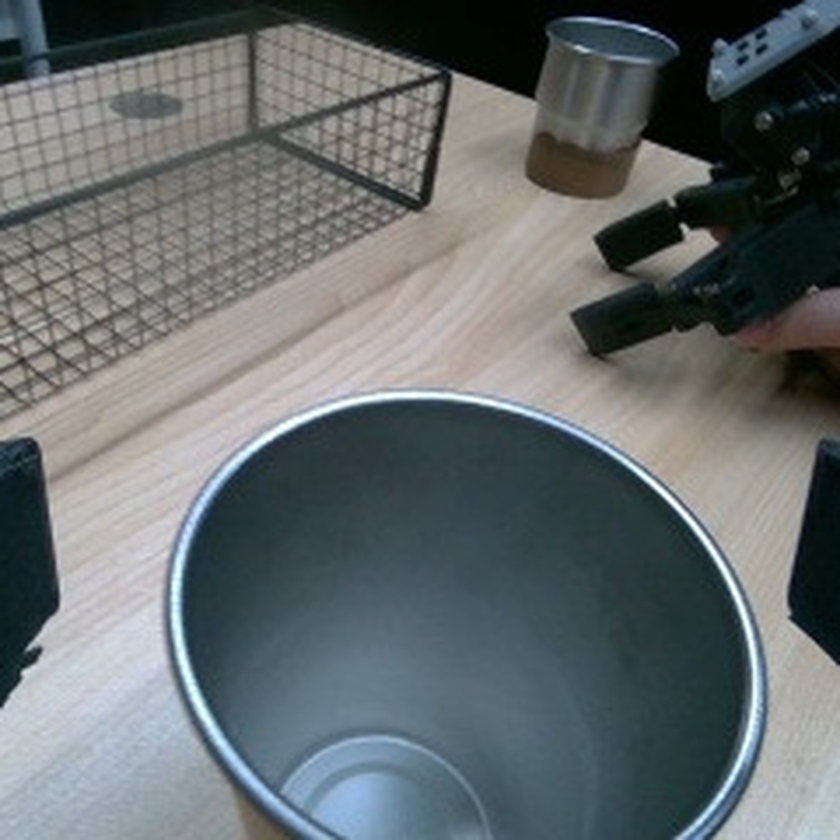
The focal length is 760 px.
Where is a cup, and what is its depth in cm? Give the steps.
Location: (579, 145)
Endpoints: (535, 99), (649, 118)
Apparent span = √((649 - 535)² + (118 - 99)²) = 116 px
Actual span ≈ 6.7 cm
Depth = focal length × actual span / apparent span = 760 × 6.7 / 116 = 43.9 cm
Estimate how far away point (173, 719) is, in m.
0.21
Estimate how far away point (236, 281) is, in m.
0.37
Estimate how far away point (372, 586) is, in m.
0.17
